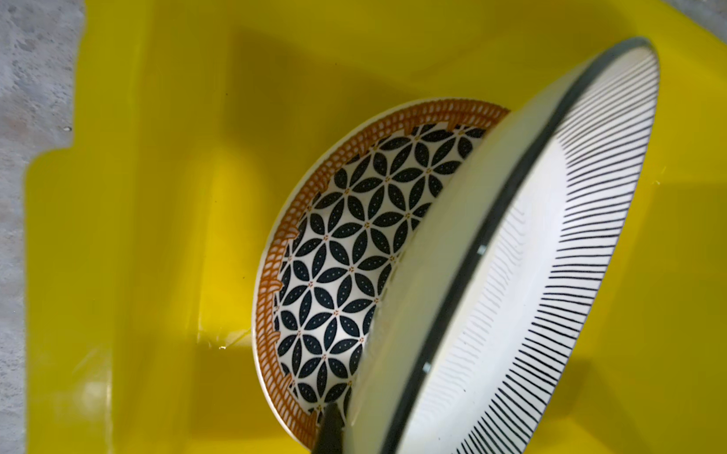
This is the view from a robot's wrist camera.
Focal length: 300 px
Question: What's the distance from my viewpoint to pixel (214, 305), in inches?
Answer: ~6.1 inches

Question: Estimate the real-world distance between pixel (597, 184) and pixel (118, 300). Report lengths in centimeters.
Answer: ~19.8 centimeters

